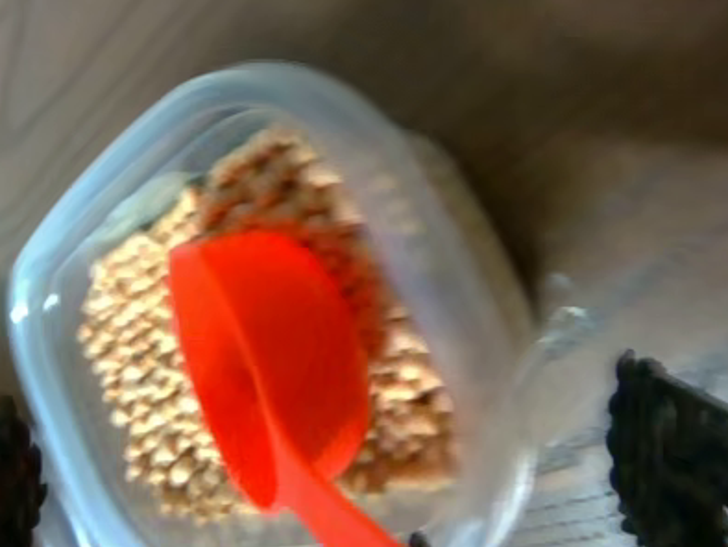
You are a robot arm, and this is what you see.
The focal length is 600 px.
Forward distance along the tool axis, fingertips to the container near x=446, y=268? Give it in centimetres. 2
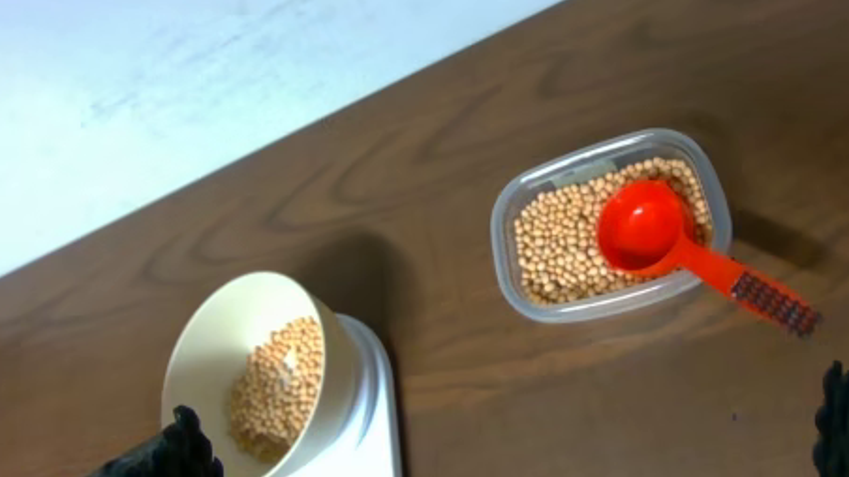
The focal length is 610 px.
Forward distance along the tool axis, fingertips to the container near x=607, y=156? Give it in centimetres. 35
